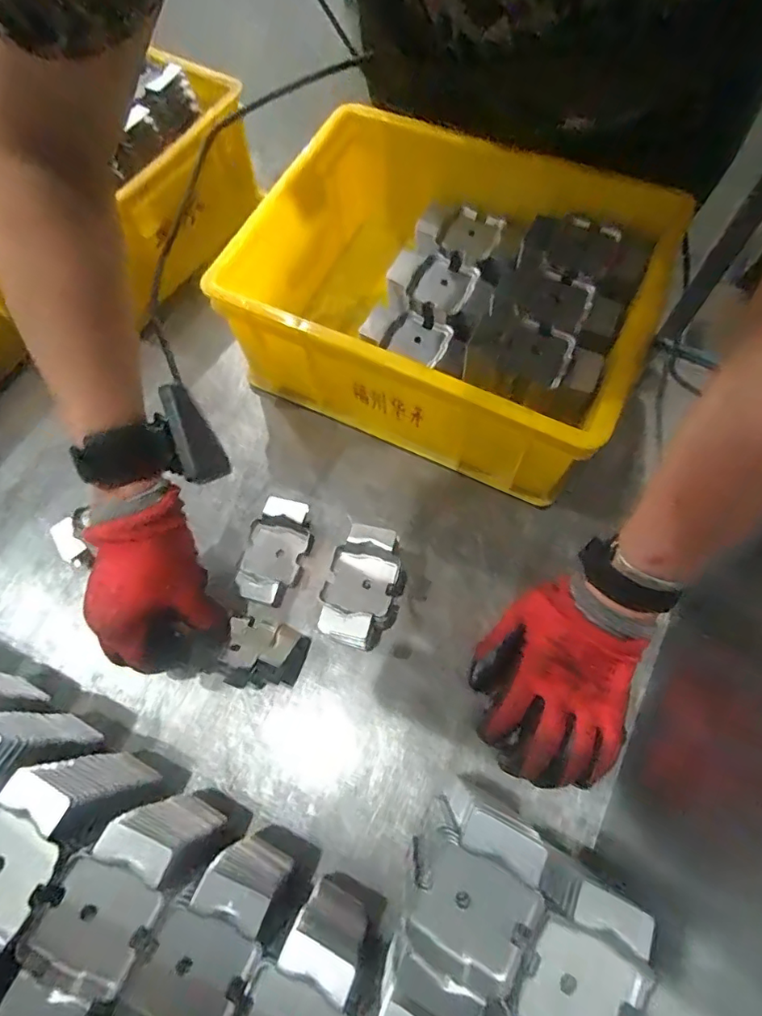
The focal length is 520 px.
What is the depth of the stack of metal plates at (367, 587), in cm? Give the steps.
Edge pixels: (383, 528), (344, 645)
Physical span ≈ 10.0 cm
Span in pixels = √((383 - 344)² + (645 - 528)²) = 123 px
Depth = focal length · physical span / span in pixels = 520 · 10.0 / 123 = 42.3 cm
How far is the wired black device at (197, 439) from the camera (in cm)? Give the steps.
Edge pixels: (160, 386), (209, 483)
Physical span ≈ 7.7 cm
Span in pixels = √((209 - 160)² + (483 - 386)²) = 109 px
Depth = focal length · physical span / span in pixels = 520 · 7.7 / 109 = 36.7 cm
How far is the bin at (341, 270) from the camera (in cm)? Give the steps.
Edge pixels: (250, 214), (638, 379)
Physical span ≈ 39.5 cm
Span in pixels = √((638 - 250)² + (379 - 214)²) = 422 px
Depth = focal length · physical span / span in pixels = 520 · 39.5 / 422 = 48.7 cm
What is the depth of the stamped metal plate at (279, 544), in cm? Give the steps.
Edge pixels: (292, 500), (259, 604)
Physical span ≈ 9.5 cm
Span in pixels = √((292 - 259)² + (604 - 500)²) = 109 px
Depth = focal length · physical span / span in pixels = 520 · 9.5 / 109 = 45.3 cm
